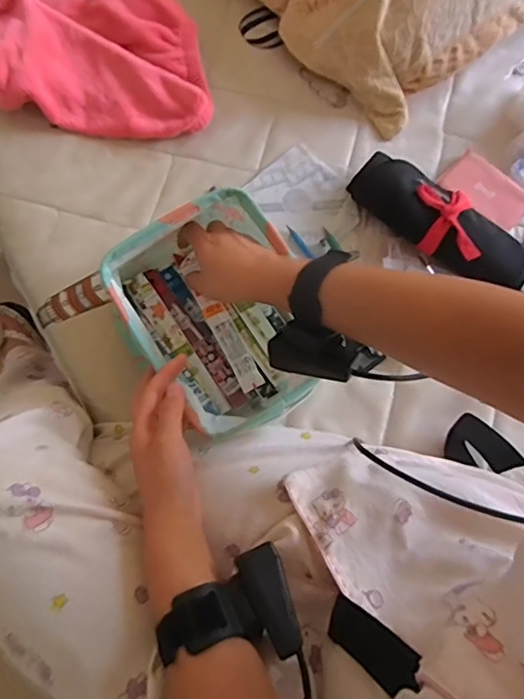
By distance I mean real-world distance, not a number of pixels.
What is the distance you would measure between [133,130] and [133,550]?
1.565 feet

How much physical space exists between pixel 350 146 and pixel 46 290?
1.335 feet

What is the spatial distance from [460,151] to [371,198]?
0.143 meters

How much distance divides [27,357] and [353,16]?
0.591 m

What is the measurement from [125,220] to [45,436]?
28.6 centimetres

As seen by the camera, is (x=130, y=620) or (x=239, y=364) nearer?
(x=130, y=620)

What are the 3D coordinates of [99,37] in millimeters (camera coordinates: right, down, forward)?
(-198, -381, 617)

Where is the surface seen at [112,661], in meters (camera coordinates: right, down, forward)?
(-0.102, 0.209, 0.368)

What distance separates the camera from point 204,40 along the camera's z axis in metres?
0.697

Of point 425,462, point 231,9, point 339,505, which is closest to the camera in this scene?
point 339,505

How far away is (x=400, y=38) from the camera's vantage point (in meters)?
0.615

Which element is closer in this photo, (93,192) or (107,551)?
(107,551)

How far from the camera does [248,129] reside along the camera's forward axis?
66.7 centimetres

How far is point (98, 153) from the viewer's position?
63.1 centimetres

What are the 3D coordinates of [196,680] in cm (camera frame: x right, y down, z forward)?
(-4.2, 20.2, 34.2)

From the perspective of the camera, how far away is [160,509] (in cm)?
40.0

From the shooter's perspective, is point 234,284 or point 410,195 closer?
point 234,284

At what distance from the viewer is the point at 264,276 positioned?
1.464 feet

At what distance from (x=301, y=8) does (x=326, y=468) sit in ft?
1.771

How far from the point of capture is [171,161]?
63.6cm

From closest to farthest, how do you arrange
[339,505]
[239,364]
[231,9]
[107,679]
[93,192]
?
[107,679], [339,505], [239,364], [93,192], [231,9]

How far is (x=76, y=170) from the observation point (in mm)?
623

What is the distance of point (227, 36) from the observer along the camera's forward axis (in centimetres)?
69.3
